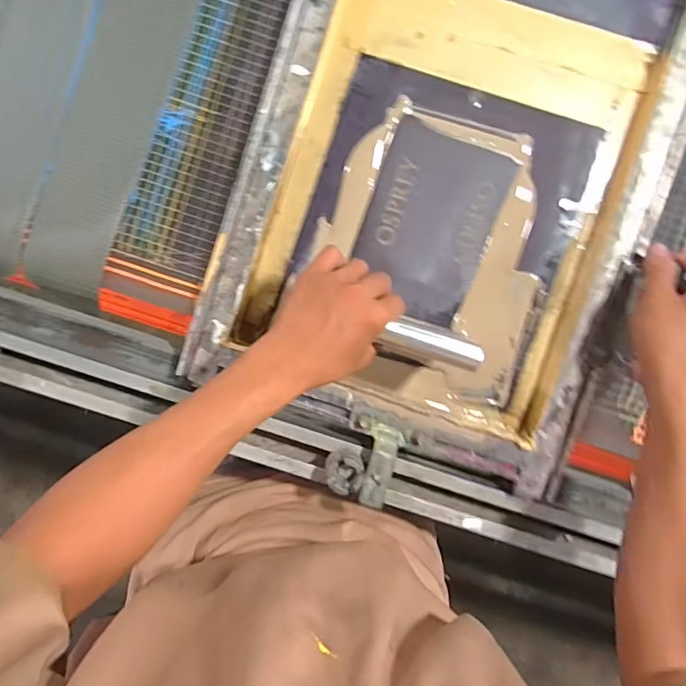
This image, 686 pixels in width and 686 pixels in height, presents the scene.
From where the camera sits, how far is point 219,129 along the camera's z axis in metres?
0.509

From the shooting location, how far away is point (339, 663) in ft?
0.942

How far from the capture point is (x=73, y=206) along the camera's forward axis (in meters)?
0.520

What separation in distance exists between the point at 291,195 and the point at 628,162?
33.6 cm

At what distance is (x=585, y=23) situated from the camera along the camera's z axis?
507 millimetres

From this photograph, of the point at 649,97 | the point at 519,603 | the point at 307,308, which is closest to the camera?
the point at 307,308

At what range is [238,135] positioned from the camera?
1.681 ft

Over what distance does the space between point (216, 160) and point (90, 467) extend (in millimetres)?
329

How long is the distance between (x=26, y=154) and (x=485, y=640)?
0.594m

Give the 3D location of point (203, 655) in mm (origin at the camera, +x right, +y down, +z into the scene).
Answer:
(-74, 164, 282)

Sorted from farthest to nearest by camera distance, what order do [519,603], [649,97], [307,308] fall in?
[519,603] → [649,97] → [307,308]

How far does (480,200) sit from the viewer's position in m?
0.517

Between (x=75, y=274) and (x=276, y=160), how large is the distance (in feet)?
0.818

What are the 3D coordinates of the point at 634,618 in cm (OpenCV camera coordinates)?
(21.2, 19.9, 39.6)

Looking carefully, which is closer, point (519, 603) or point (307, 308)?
point (307, 308)

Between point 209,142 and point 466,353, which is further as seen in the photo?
point 209,142

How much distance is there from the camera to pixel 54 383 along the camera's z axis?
1.679 feet

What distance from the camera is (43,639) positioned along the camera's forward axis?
0.833ft

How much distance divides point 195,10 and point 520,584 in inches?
59.41

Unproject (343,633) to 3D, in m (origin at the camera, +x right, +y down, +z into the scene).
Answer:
(0.000, 0.166, 0.308)

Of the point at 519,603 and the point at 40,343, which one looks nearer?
the point at 40,343

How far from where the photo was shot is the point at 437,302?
52.9cm

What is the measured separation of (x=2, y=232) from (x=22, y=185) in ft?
0.176
